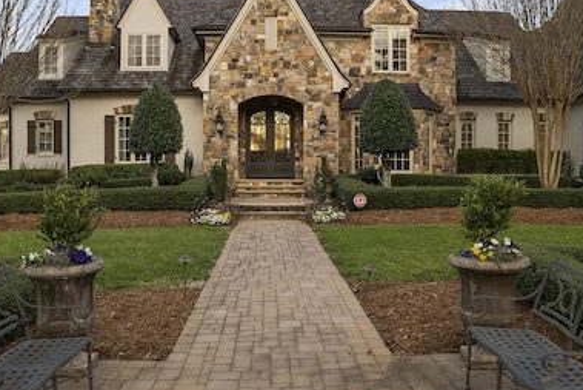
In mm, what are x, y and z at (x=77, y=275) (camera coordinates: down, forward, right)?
(761, 4628, -2038)

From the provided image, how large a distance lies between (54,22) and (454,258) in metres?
18.0

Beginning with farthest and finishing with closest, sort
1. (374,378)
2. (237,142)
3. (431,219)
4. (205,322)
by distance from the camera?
(237,142)
(431,219)
(205,322)
(374,378)

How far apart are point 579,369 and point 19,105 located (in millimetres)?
23920

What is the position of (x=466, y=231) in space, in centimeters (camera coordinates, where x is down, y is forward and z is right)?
(39, 534, 188)

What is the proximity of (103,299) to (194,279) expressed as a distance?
1.61 metres

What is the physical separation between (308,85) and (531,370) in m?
16.0

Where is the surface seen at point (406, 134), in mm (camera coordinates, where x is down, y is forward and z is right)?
(-1981, 16275, 3787)

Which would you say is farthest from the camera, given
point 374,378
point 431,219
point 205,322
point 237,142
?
point 237,142

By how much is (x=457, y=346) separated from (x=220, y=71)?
600 inches

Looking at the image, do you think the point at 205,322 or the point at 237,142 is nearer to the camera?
the point at 205,322

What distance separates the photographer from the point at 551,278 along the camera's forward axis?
562cm

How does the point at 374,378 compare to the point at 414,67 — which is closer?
the point at 374,378

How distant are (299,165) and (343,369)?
15.8m

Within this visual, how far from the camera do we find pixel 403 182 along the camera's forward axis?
18.5 m

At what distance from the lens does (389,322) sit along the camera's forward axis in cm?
608

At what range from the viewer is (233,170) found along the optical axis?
745 inches

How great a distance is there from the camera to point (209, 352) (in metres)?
5.22

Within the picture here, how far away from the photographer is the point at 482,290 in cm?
479

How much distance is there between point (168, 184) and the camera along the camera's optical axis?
17.2 metres

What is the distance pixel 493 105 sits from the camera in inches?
942

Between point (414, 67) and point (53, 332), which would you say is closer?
point (53, 332)

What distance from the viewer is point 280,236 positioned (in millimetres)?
12430
